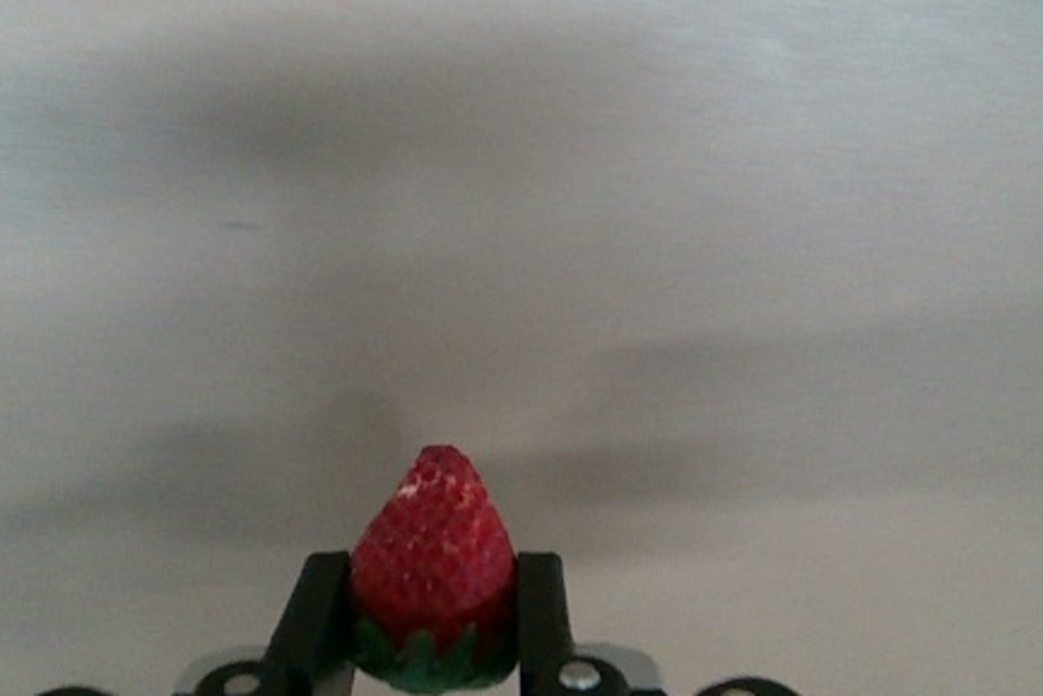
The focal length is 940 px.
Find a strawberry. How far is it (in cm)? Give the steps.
Pixel: (432, 562)
Edges: (432, 446), (432, 692)
Size in the image = 692 - 446 = 246 px
Real size: about 3.8 cm
Distance = focal length * real size / size in the image = 940 * 3.8 / 246 = 14.5 cm
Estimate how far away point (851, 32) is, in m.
0.177
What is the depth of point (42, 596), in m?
0.220
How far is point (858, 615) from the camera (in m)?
0.206
